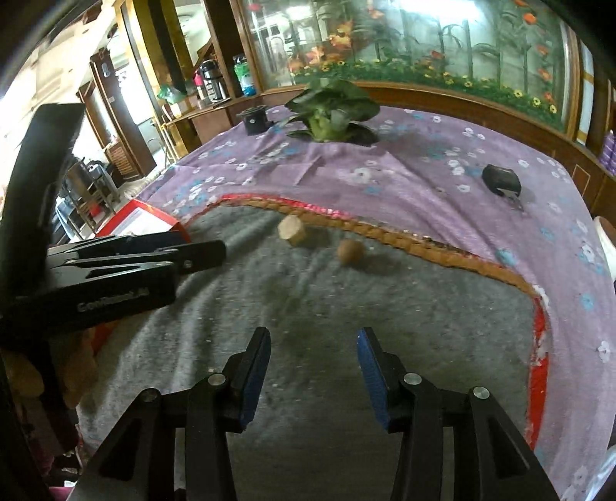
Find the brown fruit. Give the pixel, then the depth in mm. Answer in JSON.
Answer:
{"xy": [349, 252], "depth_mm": 177}

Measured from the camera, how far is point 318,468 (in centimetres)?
10.6

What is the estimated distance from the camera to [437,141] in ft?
1.065

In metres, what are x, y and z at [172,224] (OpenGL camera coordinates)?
(-0.177, 0.063, -0.263)

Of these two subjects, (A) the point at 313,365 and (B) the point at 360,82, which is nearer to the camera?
(A) the point at 313,365

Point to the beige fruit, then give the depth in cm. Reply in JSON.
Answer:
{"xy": [292, 230], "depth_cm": 20.4}

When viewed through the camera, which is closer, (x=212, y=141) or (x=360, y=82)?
(x=212, y=141)

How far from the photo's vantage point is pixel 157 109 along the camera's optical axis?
4.471ft

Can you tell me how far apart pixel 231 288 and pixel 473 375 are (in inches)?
7.88

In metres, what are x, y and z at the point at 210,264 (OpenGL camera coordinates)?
(-0.063, 0.006, -0.141)

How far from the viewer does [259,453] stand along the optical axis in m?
0.116

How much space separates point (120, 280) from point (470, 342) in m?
0.200

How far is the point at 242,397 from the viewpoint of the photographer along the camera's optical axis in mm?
66

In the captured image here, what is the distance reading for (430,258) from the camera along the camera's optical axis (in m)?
0.175

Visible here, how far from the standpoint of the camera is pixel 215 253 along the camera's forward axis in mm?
144

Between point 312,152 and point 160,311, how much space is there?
306 millimetres

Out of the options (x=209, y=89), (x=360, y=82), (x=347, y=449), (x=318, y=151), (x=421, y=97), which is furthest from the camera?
(x=209, y=89)

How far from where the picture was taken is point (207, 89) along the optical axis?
1.269 meters

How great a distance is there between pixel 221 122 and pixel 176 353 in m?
1.615
